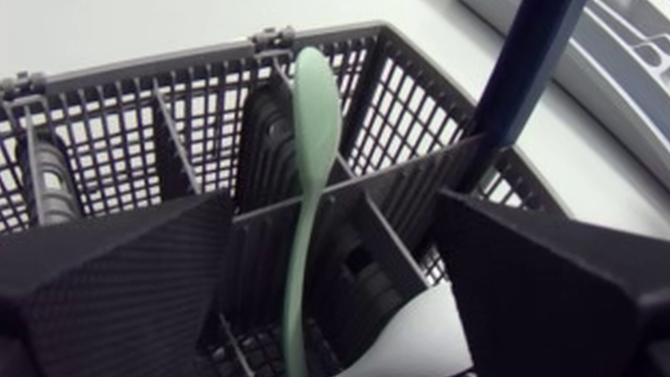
the pale green spoon at (306, 160) distance to camera ... 12.7 centimeters
further back: the spot at pixel (388, 330) or the spot at pixel (360, 311) ... the spot at pixel (360, 311)
closer one (the spot at pixel (494, 375), the spot at pixel (647, 44)) ... the spot at pixel (494, 375)
